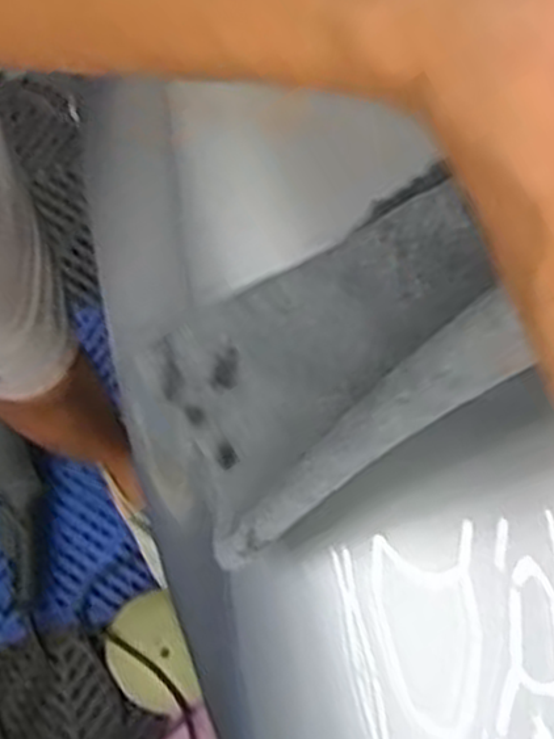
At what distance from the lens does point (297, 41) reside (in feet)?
0.69

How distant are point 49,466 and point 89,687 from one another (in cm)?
27.3

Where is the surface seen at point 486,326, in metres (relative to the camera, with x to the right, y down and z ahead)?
(0.063, -0.013, 0.306)

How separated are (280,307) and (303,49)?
24.6 cm

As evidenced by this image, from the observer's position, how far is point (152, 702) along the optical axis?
1.25m

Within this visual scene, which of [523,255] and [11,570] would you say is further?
[11,570]

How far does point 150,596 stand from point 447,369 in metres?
1.04

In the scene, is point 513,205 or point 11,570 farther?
point 11,570

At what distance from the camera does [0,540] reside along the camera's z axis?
130.2 cm

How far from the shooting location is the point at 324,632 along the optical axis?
506mm

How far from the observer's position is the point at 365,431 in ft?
1.16

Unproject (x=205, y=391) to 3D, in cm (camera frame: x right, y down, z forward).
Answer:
(-3.3, 1.1, 49.3)

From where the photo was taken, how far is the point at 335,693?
0.50 metres

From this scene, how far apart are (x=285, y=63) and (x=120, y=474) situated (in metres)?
1.08

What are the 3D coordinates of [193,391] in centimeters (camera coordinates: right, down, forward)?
(-3.9, 1.1, 50.0)

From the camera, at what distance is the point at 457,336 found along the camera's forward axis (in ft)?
1.02

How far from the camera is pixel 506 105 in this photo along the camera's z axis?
7.14 inches

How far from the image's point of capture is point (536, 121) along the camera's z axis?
178mm

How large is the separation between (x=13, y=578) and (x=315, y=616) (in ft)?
2.92

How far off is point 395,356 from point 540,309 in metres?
0.21
